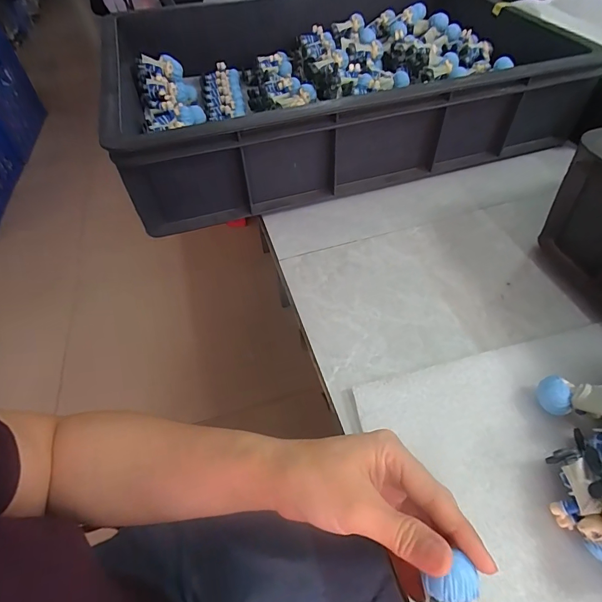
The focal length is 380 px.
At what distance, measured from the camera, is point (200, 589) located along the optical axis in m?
0.371

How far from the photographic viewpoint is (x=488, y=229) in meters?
0.440

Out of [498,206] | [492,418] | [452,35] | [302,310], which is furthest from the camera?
[452,35]

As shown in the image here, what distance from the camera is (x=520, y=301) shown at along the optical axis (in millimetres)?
372

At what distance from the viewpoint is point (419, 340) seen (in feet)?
1.142

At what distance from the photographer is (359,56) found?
0.586 metres

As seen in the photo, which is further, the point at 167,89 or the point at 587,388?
the point at 167,89

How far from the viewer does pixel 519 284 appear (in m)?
0.386

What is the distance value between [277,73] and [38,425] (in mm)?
583

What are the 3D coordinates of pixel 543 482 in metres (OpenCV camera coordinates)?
(0.171, 0.127, 0.270)

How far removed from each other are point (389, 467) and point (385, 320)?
0.538ft

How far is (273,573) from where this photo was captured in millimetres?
377

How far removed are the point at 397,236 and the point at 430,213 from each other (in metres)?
0.062

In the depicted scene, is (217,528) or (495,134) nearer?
(217,528)

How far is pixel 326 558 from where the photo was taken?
378 mm

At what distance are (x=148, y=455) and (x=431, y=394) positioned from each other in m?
0.217

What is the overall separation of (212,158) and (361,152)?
0.173 metres

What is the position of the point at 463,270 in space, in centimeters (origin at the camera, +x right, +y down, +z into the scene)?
(17.4, -3.3, 40.5)

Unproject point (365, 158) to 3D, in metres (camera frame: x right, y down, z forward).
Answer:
(0.078, -0.172, 0.451)

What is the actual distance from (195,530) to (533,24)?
2.613ft

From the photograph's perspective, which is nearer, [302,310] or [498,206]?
[302,310]

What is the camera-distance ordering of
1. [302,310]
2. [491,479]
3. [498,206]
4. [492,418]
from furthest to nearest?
1. [498,206]
2. [302,310]
3. [492,418]
4. [491,479]

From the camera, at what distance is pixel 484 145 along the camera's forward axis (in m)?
0.499
